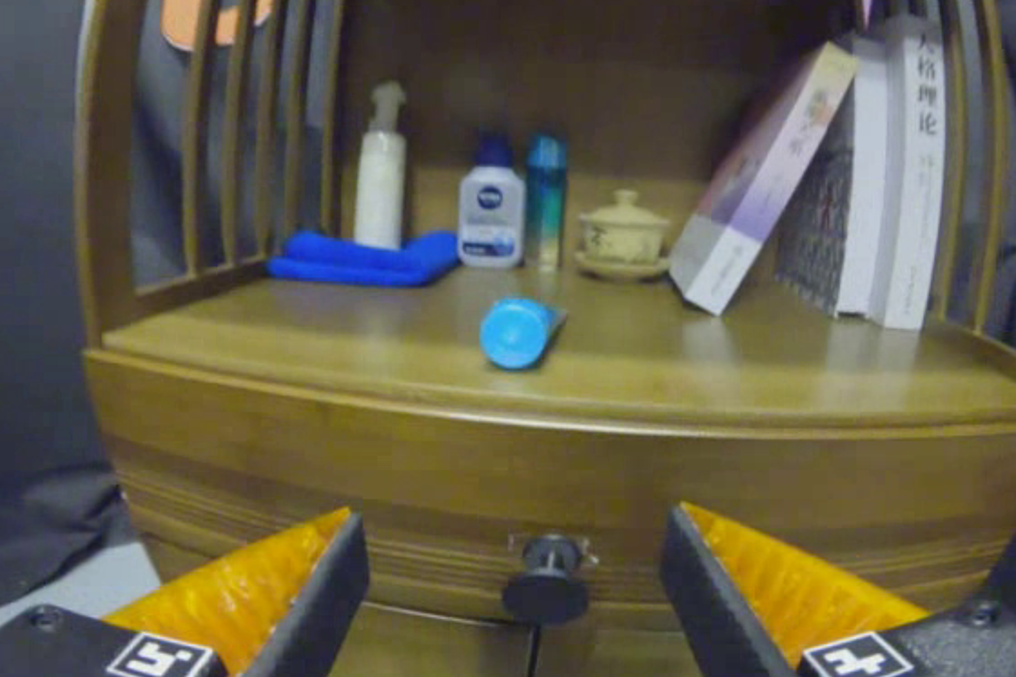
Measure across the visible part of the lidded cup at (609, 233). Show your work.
Actual span ~ 7.8 cm
Edge pixels: (578, 232), (667, 237)
Apparent span = sqrt((667 - 578)**2 + (237 - 232)**2) = 89 px
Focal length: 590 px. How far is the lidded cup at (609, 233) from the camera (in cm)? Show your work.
Depth = focal length * actual span / apparent span = 590 * 7.8 / 89 = 51.7 cm
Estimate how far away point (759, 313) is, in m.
0.41
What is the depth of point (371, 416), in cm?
24.7
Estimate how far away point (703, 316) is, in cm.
40.0
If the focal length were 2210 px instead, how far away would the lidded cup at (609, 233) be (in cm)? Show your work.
Depth = focal length * actual span / apparent span = 2210 * 7.8 / 89 = 193.7 cm
